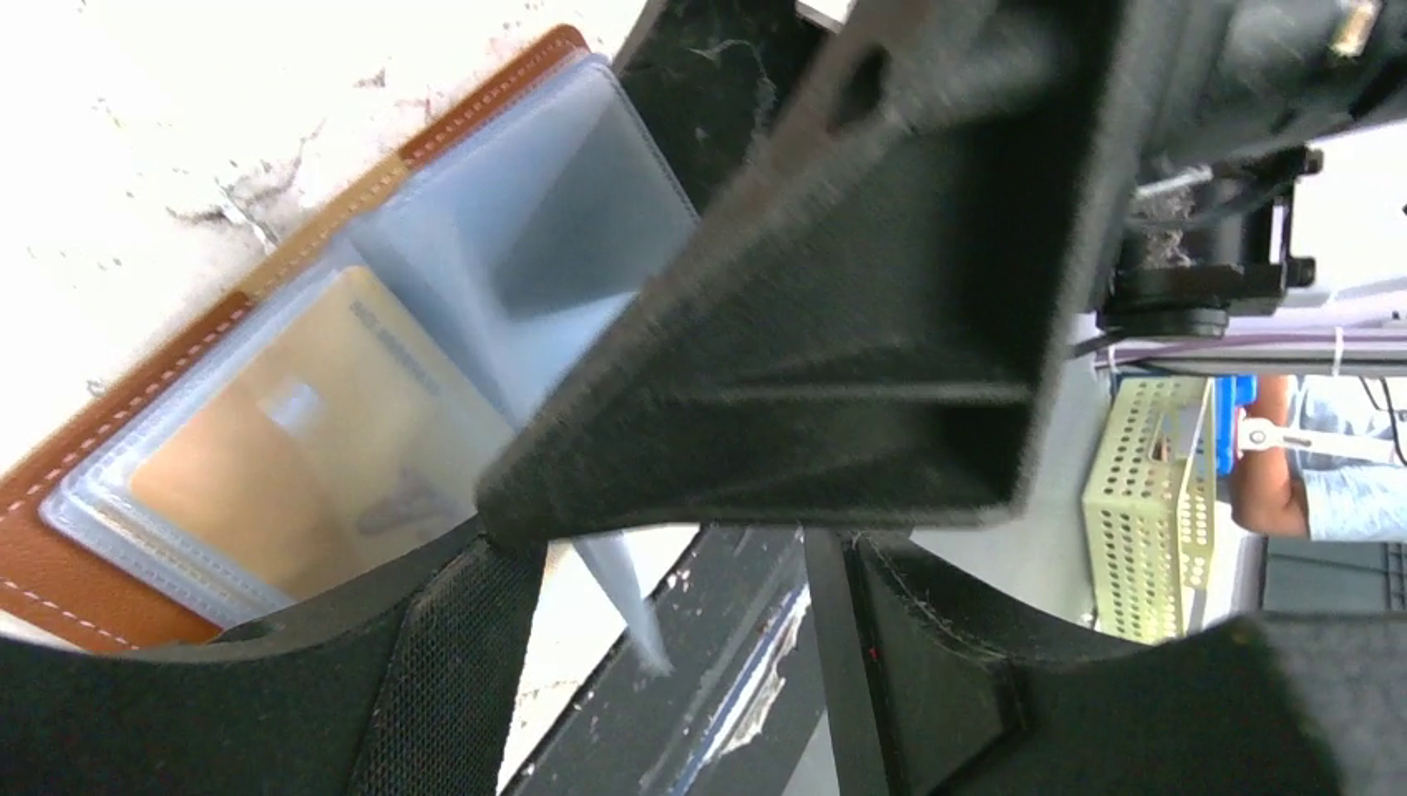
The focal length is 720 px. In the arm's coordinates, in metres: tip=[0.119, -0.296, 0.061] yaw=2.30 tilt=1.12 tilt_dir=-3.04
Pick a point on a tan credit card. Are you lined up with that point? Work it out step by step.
Tan credit card: at (314, 473)
Going straight down, the gripper lands at: (517, 472)
Gap right in the picture ≈ -0.051 m
Gap up in the picture ≈ 0.007 m
Picture right, in the arm's axes = (cos(yaw), sin(yaw)) = (cos(2.30), sin(2.30)) = (-0.666, 0.746)
Picture up, in the arm's axes = (-sin(yaw), cos(yaw)) = (-0.746, -0.666)
Move = gap right * picture right + gap up * picture up = -0.051 * (-0.666, 0.746) + 0.007 * (-0.746, -0.666) = (0.029, -0.043) m
Goal = tip + move = (0.119, -0.296) + (0.029, -0.043) = (0.148, -0.339) m
Length of the move = sqrt(0.029^2 + (-0.043)^2) = 0.052 m
Lined up (within 0.02 m)? 0.052 >= 0.02, so no
